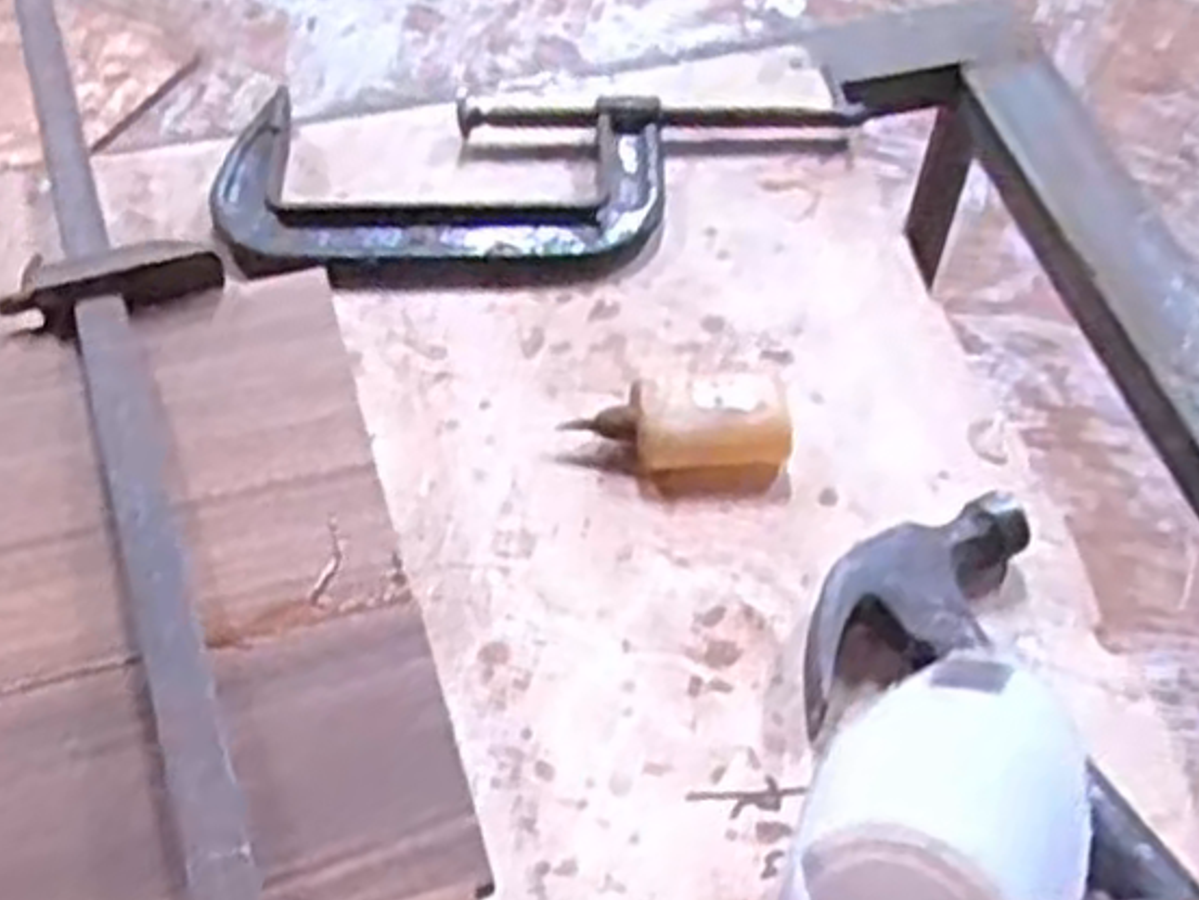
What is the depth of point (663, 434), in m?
0.680
